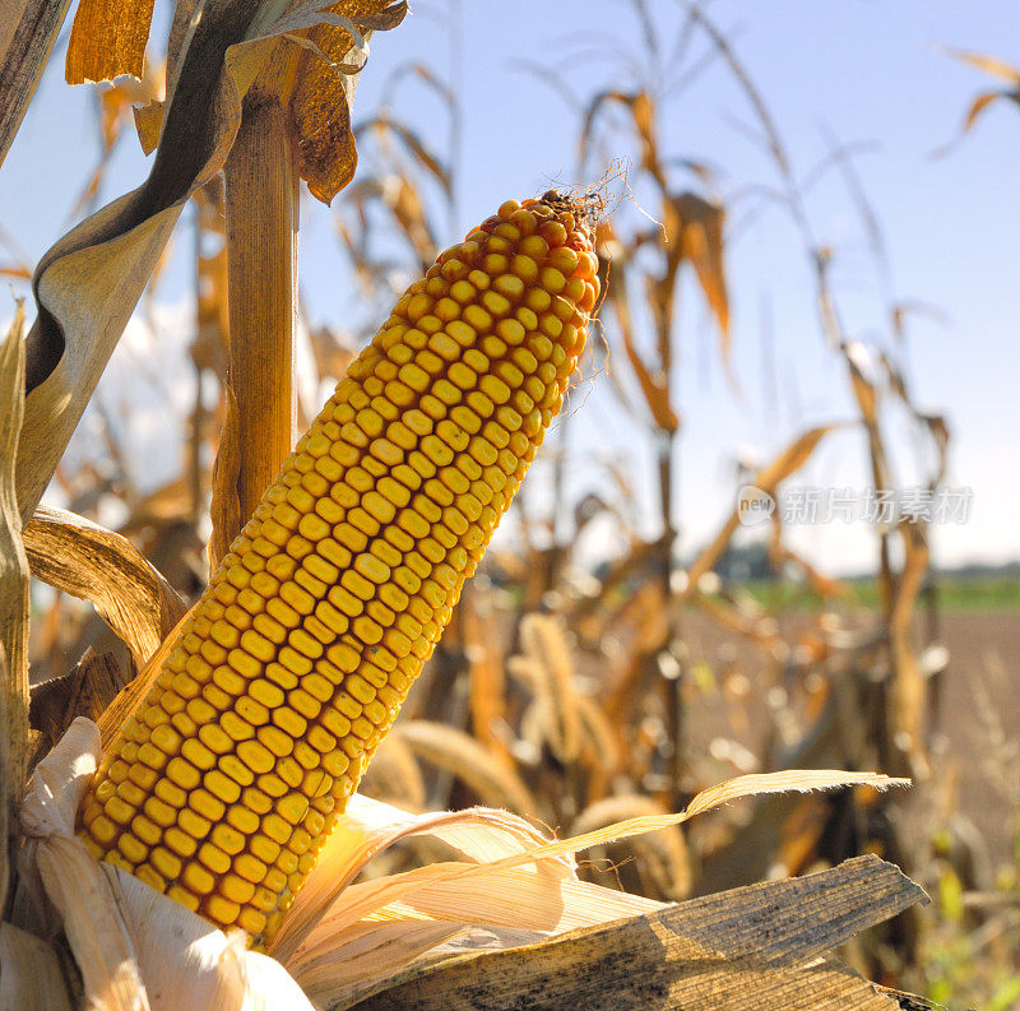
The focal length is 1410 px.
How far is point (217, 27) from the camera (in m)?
0.361
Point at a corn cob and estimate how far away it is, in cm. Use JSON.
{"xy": [347, 574], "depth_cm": 34.0}
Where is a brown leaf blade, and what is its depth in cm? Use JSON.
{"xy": [103, 576], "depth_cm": 38.5}
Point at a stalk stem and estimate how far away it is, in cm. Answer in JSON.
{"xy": [263, 293], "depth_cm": 37.6}
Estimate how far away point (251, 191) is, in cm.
37.2
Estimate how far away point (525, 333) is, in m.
0.340
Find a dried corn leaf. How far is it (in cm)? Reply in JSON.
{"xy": [536, 857], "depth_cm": 35.1}
